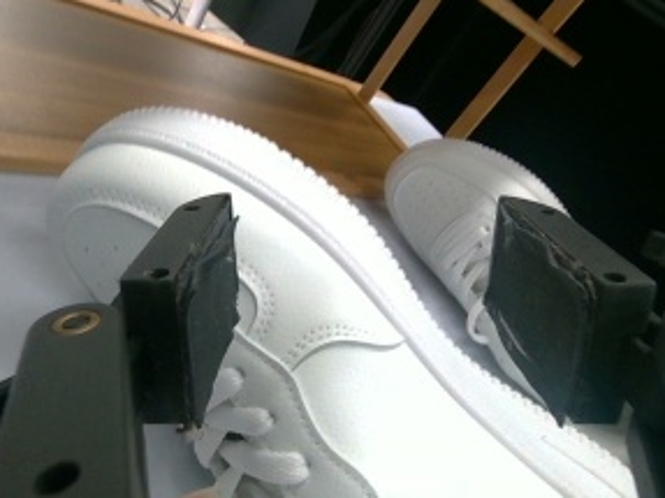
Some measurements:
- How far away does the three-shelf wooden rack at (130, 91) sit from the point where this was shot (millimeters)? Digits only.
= 354
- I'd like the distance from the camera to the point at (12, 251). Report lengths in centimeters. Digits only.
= 22.1
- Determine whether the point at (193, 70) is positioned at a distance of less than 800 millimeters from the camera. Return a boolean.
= true
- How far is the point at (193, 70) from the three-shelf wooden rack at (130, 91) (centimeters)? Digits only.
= 9.2
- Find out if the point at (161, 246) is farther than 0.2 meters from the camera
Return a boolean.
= false
